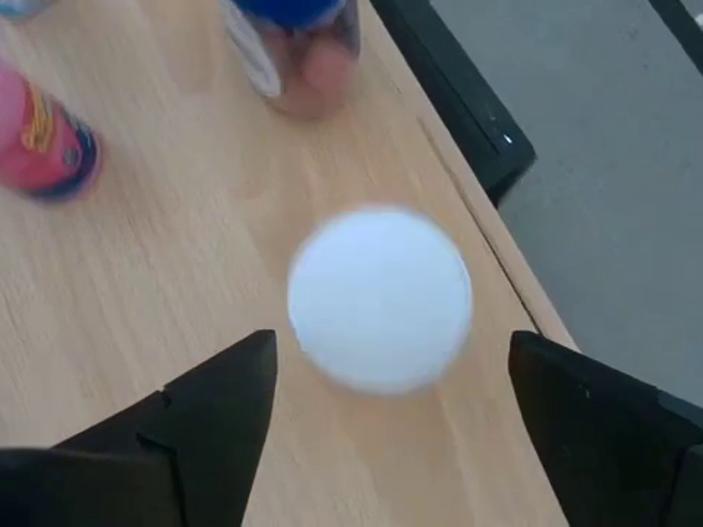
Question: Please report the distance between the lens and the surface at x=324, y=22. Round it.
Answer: 14 centimetres

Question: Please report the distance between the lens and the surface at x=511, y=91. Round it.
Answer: 119 centimetres

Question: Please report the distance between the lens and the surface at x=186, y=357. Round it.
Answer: 18 centimetres

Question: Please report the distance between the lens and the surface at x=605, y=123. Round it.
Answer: 116 centimetres

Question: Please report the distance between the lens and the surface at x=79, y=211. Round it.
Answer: 20 centimetres

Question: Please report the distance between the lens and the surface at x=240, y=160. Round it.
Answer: 20 centimetres

